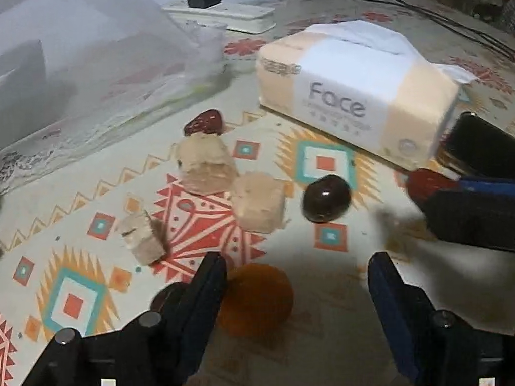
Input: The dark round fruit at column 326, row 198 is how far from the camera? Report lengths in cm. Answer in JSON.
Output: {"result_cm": 16.2}
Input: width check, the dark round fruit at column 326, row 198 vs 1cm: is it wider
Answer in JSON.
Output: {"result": true}
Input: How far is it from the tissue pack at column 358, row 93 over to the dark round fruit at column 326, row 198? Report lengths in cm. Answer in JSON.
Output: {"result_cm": 6.8}
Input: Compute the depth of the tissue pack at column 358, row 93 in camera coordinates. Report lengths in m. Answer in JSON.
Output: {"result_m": 0.180}
